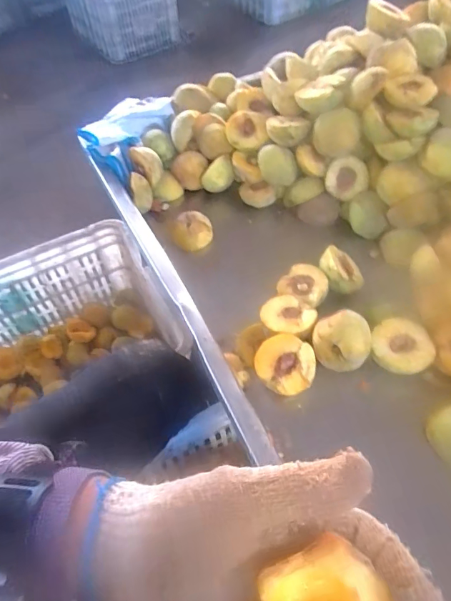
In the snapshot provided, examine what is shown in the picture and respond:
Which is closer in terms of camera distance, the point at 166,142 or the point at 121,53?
the point at 166,142

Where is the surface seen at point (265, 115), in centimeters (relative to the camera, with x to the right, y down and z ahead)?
(5.6, -26.6, 62.4)

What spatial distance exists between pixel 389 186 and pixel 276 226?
15.8 cm

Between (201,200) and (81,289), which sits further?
(81,289)

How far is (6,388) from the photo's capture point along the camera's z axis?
897 mm

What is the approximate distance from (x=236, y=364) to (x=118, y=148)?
391 millimetres

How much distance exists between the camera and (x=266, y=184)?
63.6 cm

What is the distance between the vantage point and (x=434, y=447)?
0.418m

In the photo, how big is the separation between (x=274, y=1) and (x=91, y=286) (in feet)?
6.606

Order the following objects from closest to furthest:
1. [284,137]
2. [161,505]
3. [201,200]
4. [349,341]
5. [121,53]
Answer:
1. [161,505]
2. [349,341]
3. [284,137]
4. [201,200]
5. [121,53]

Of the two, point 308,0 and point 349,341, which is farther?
point 308,0

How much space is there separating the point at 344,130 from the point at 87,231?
50.2 cm

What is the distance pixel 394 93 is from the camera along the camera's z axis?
22.36 inches

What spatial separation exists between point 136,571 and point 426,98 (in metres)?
0.612

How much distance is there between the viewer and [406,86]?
1.872 feet

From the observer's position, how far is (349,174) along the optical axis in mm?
606

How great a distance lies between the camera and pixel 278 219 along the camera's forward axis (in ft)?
2.073

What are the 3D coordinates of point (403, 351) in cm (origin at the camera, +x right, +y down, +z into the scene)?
(19.0, 5.5, 46.5)

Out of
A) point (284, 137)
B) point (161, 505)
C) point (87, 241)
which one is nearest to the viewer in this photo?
point (161, 505)

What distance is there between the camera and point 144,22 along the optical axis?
203.4cm

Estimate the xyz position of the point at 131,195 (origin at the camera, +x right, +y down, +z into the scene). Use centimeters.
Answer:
(-14.4, -15.8, 64.4)

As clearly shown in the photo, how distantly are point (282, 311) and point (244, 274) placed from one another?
0.169m

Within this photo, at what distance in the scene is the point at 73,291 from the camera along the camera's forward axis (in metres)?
0.902
